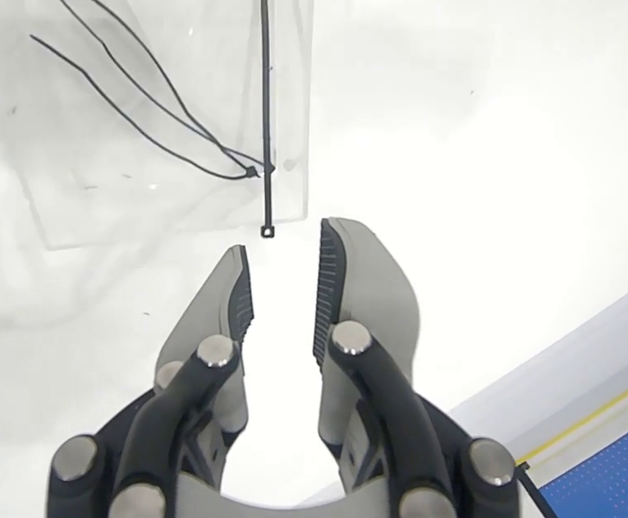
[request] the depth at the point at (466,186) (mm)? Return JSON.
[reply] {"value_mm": 217}
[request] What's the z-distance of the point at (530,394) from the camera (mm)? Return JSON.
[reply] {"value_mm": 2060}
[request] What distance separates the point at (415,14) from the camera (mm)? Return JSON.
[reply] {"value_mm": 158}
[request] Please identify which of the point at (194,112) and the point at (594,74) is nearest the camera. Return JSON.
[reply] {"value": "point at (194,112)"}
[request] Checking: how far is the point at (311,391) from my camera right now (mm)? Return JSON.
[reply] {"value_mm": 272}
